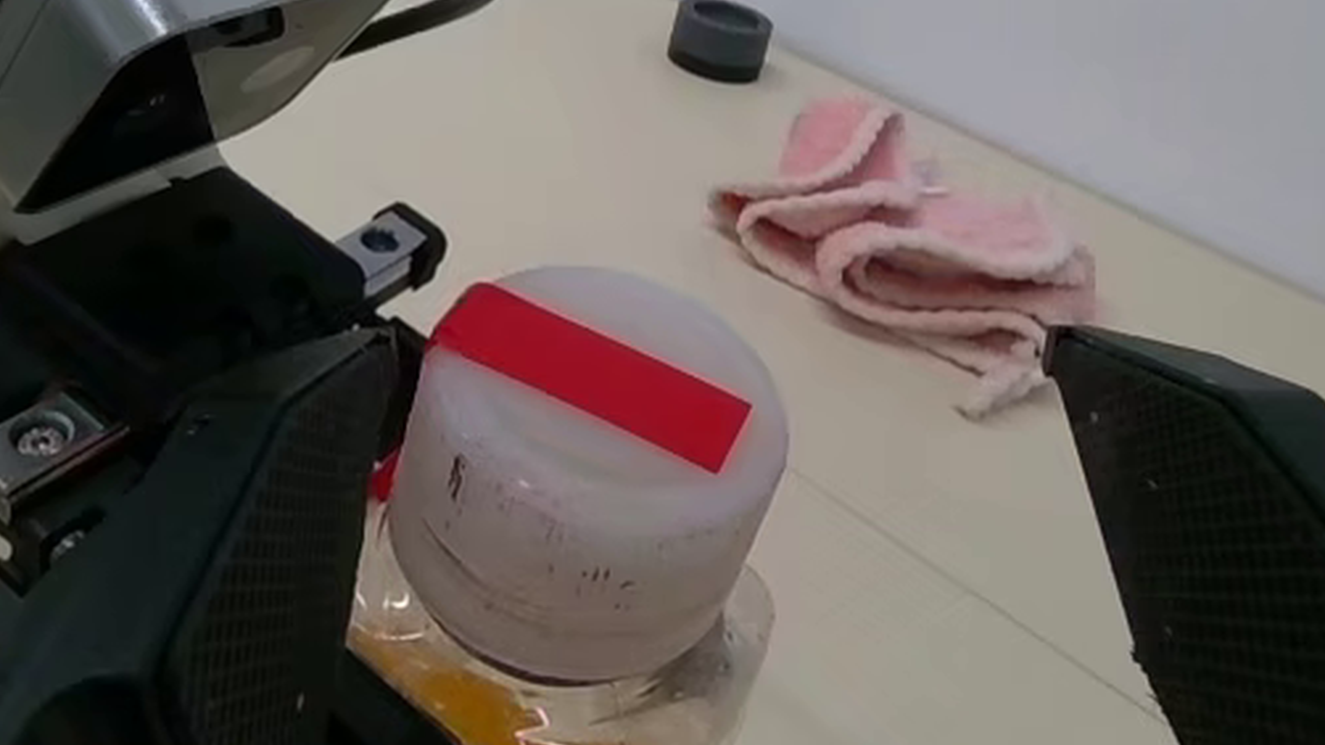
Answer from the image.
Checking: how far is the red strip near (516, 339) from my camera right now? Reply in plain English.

Roughly 4.3in from the viewpoint.

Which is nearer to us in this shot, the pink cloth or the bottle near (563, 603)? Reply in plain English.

The bottle is closer to the camera.

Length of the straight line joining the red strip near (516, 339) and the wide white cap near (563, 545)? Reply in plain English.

About 0.8in, straight-line.

